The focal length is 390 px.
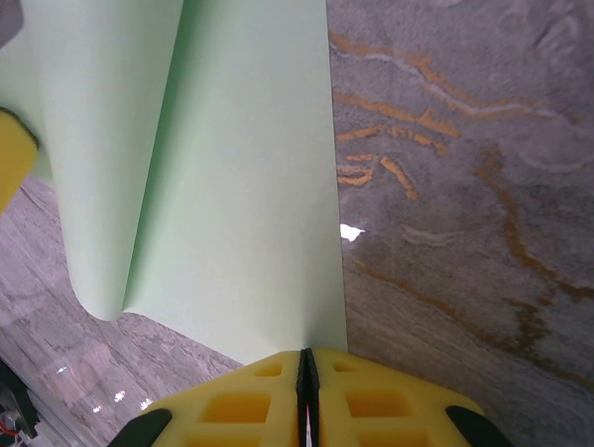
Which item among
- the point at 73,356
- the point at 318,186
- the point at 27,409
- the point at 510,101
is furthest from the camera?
the point at 27,409

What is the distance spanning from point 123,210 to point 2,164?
32mm

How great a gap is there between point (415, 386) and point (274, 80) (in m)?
0.061

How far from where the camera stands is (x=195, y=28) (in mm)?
76

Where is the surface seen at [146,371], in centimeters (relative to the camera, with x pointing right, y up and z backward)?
(-6.2, -6.1, -16.1)

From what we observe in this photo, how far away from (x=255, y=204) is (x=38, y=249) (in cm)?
15.5

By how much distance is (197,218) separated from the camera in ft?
0.325

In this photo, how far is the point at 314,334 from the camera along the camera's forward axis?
9.0cm

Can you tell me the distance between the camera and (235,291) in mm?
102

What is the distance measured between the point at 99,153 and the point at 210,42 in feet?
0.115

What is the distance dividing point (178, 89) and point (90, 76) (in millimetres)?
17

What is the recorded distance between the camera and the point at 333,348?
88 millimetres

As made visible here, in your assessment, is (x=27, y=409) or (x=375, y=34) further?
(x=27, y=409)

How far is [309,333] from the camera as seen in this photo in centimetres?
9.1

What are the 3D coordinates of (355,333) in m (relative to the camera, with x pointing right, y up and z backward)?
(0.012, -0.023, -0.082)

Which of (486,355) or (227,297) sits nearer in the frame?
(486,355)

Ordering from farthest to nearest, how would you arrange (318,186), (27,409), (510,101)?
(27,409) > (318,186) > (510,101)

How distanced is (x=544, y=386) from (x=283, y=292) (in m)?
0.053

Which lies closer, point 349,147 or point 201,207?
point 349,147

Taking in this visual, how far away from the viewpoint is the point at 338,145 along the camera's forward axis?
0.068 metres

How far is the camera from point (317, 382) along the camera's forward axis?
7.3 centimetres

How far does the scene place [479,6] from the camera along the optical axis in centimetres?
4.8

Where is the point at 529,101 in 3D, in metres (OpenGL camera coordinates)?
(0.030, 0.016, -0.049)
